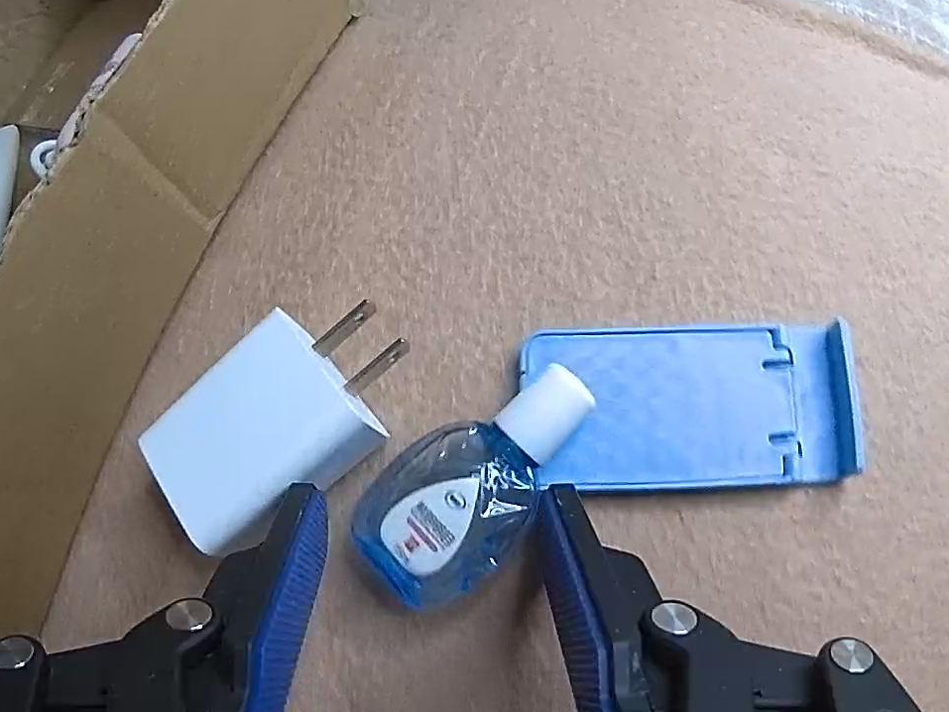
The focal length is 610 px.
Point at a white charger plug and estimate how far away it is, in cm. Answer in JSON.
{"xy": [275, 415], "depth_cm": 12.3}
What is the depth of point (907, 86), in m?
0.14
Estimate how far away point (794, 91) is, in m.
0.15
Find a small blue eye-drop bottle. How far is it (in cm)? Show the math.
Location: (451, 505)
Edge pixels: (377, 572), (588, 392)
Apparent size = √((588 - 377)² + (572 - 392)²) = 277 px
Real size ≈ 5.6 cm
Depth = focal length × real size / apparent size = 610 × 5.6 / 277 = 12.3 cm
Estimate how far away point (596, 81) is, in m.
0.16
